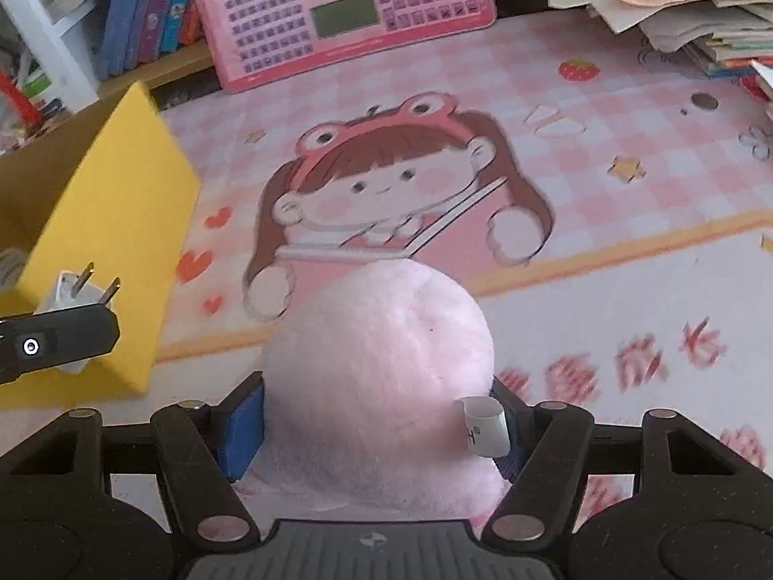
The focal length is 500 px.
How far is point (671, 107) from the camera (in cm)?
33.5
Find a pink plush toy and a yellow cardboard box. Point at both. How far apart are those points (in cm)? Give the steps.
Pink plush toy: at (370, 369), depth ~ 11.4 cm
Yellow cardboard box: at (108, 190), depth ~ 30.1 cm
Difference in the image plane ~ 18.9 cm
Depth difference = 30.1 - 11.4 = 18.7 cm
Straight-line distance = sqrt(difference in the image plane**2 + depth difference**2) = sqrt(18.9**2 + 18.7**2) = 26.6 cm
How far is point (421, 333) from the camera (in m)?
0.119
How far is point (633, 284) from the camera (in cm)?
25.4
